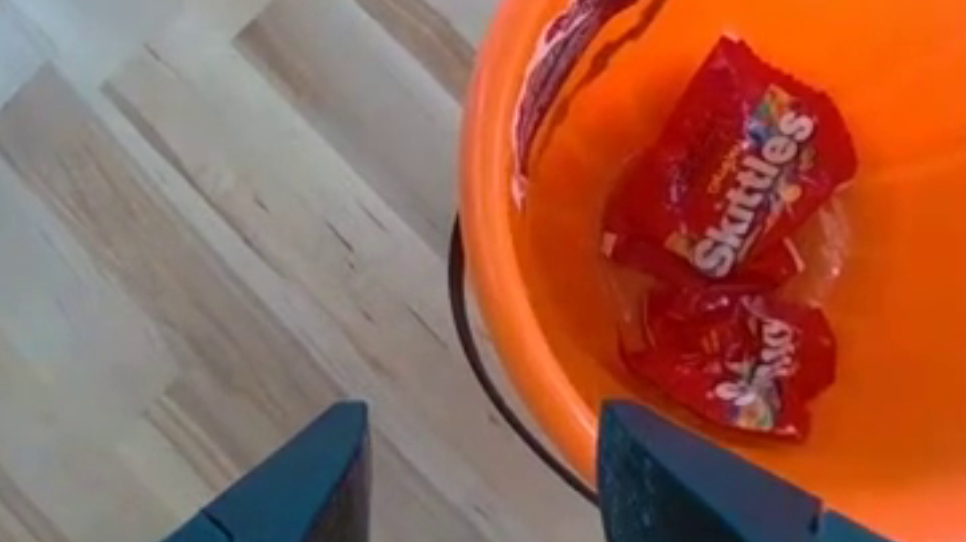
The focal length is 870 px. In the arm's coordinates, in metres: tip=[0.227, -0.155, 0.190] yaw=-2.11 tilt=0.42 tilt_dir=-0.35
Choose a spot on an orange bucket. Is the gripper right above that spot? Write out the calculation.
Orange bucket: pixel (935, 127)
Spot straight below the gripper: (492, 371)
Offset right in the image ≈ 0.129 m
Offset up in the image ≈ 0.075 m
Image right, in the arm's axes = (cos(yaw), sin(yaw)) = (cos(-2.11), sin(-2.11)) = (-0.513, -0.858)
Image up, in the arm's axes = (-sin(yaw), cos(yaw)) = (0.858, -0.513)
Move = offset right × image right + offset up × image up = 0.129 × (-0.513, -0.858) + 0.075 × (0.858, -0.513) = (-0.002, -0.149) m
Target = tip + move = (0.227, -0.155) + (-0.002, -0.149) = (0.225, -0.304) m
Length of the move = √((-0.002)² + (-0.149)²) = 0.149 m
Lined up (within 0.02 m)? 0.149 ≥ 0.02, so no
